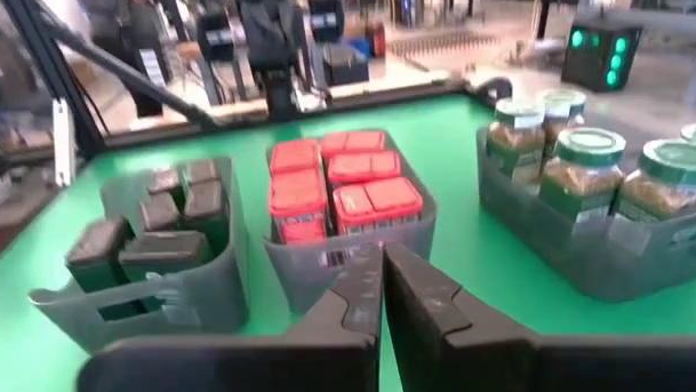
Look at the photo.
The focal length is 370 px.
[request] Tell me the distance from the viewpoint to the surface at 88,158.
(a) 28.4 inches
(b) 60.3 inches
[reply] a
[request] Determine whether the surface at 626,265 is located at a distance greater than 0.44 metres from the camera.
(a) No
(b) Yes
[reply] a
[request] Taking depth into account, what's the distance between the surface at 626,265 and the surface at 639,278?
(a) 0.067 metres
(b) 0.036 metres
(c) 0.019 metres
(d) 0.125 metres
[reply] c
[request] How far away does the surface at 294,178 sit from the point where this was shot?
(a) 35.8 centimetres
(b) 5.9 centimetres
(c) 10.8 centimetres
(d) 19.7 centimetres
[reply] a
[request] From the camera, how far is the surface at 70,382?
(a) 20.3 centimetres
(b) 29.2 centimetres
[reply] b
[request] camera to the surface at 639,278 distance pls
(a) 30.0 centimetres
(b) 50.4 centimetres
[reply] a
